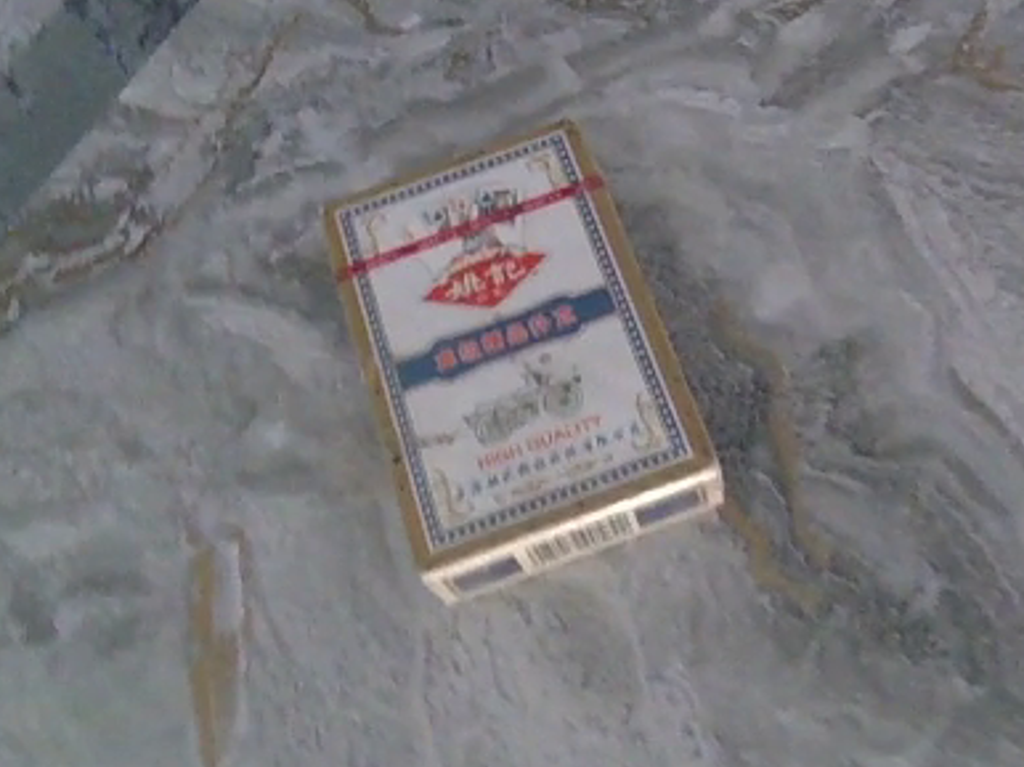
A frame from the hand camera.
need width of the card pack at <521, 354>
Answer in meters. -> 0.058 meters
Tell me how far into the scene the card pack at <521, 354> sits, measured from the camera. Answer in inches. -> 8.2 inches
